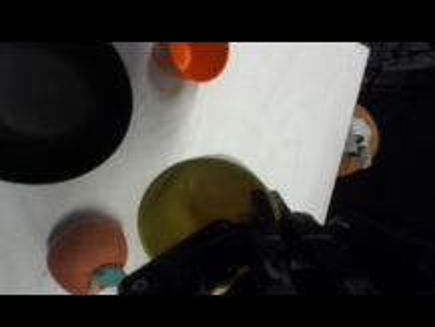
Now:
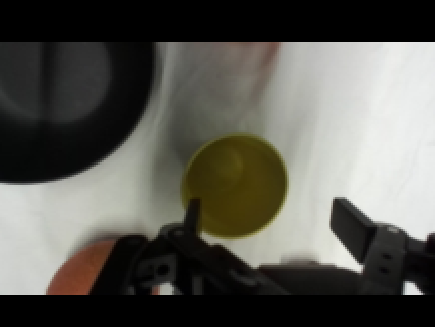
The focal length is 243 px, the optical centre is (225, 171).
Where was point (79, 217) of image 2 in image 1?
[59, 204]
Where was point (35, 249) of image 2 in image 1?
[21, 232]
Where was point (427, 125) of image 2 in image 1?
[283, 132]
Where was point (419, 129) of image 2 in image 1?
[279, 135]
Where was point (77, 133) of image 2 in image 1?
[59, 143]
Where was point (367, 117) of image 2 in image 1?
[251, 128]
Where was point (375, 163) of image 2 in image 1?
[256, 156]
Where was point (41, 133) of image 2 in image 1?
[29, 144]
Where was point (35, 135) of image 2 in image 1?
[25, 145]
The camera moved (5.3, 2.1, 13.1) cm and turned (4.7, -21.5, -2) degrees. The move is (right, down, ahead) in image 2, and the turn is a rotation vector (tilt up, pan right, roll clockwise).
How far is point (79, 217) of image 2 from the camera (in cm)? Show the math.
Same point in image 1: (59, 204)
Lens distortion: small
With the camera's turn undone = (59, 204) rotated by (-4.7, 21.5, 2) degrees = (167, 214)
Parallax in x = 167 − 79 = 88 px
Pixels from centre = 167 − 225 = -58 px
Depth = (focal length × move right − pixels from centre × move ahead) / parallax = (243 × 5.3 − (-58) × 13.1) / 88 = (1287.9 − (-759.8)) / 88 = 2047.7 / 88 = 23.3 cm
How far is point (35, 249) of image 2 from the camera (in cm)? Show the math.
Same point in image 1: (21, 232)
Lens distortion: small
With the camera's turn undone = (21, 232) rotated by (-4.7, 21.5, 2) degrees = (139, 235)
Parallax in x = 139 − 35 = 104 px
Pixels from centre = 139 − 225 = -86 px
Depth = (focal length × move right − pixels from centre × move ahead) / parallax = (243 × 5.3 − (-86) × 13.1) / 104 = (1287.9 − (-1126.6)) / 104 = 2414.5 / 104 = 23.2 cm
